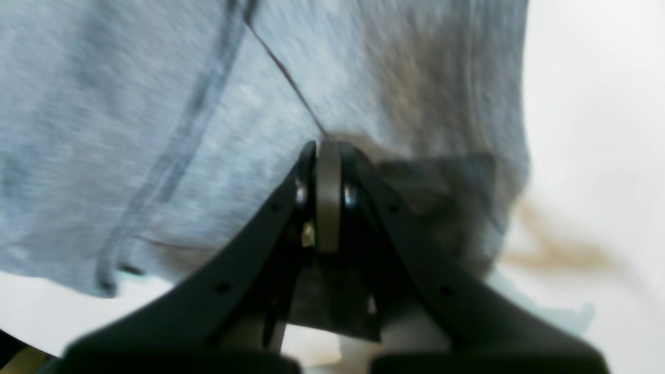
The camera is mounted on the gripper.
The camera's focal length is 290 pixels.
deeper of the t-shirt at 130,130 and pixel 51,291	Pixel 51,291
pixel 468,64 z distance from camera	10.8 centimeters
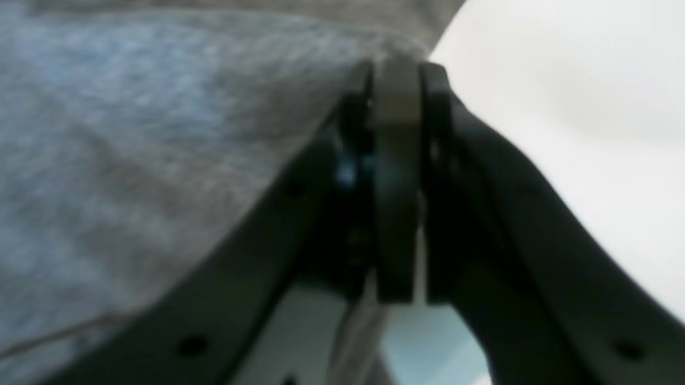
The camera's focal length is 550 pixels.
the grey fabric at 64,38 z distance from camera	18.4 centimeters
